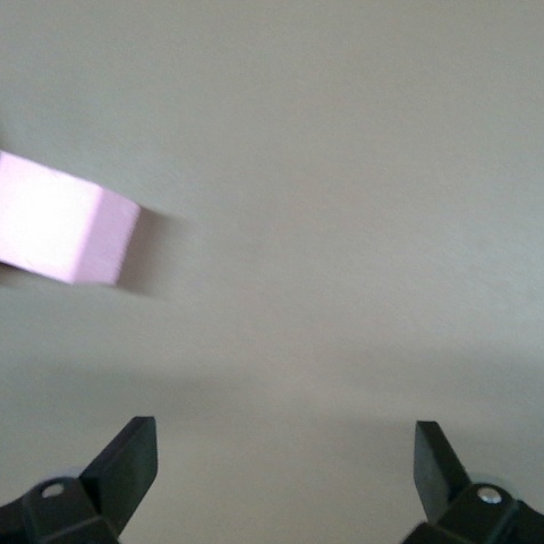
Query: Find the left/right offset of the pink block near (47, 221) relative to the tips of the gripper. Report lengths in meters.
Result: left by 0.145 m
Query: What's the remaining forward stroke to the pink block near (47, 221)? Report lengths in meters.
Result: about 0.096 m
Query: In the gripper's frame, what's the up/down move from the current aim to the pink block near (47, 221)? Report lengths in meters.
Result: up by 0.086 m
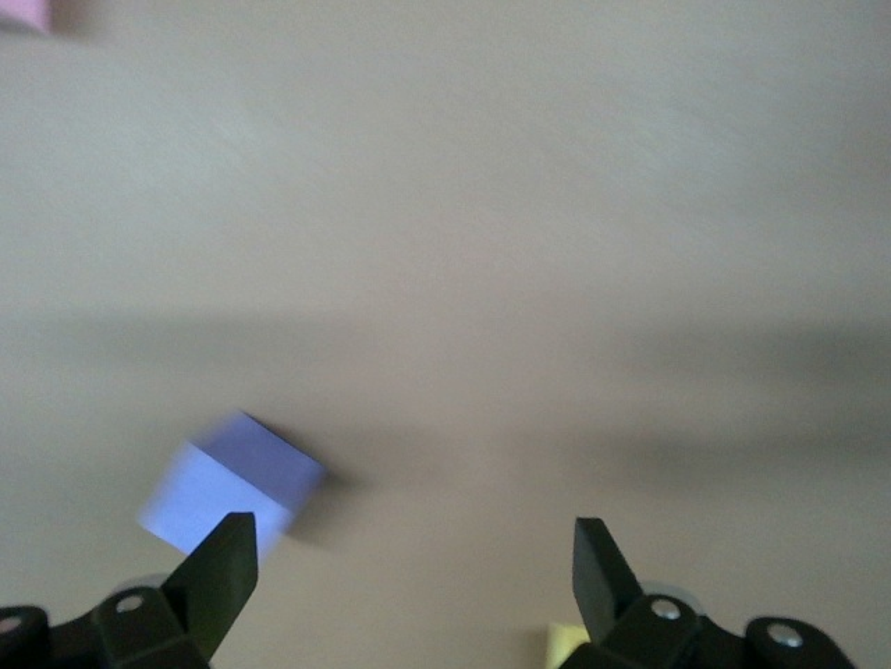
Query: Find the left/right offset of the soft-edged purple foam cube near (240, 467) relative to the tips of the gripper. Report lengths in meters.
Result: left by 0.103 m
Query: What's the remaining forward stroke to the soft-edged purple foam cube near (240, 467)? Report lengths in meters.
Result: about 0.125 m
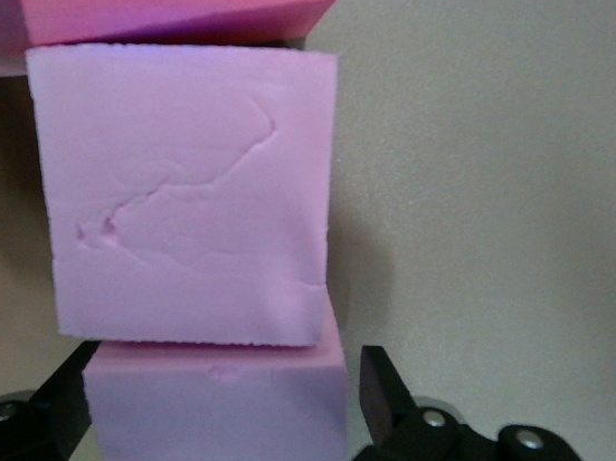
Query: Find the left/right offset of the end pink block near (170, 405) relative to the tips of the gripper. Report lengths in meters.
Result: left by 0.010 m
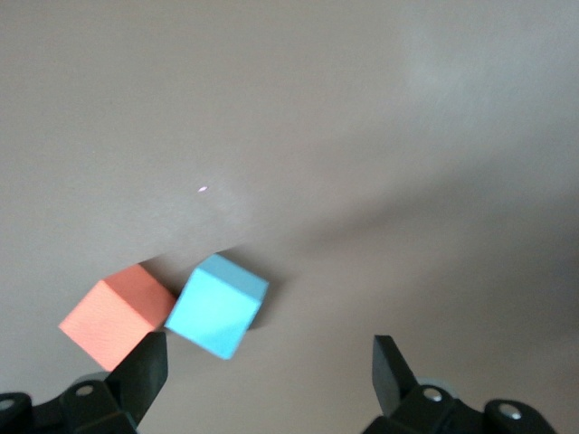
Query: Find the left/right offset of the light blue block near (218, 305) relative to the tips of the gripper. Report lengths in meters.
Result: left by 0.052 m
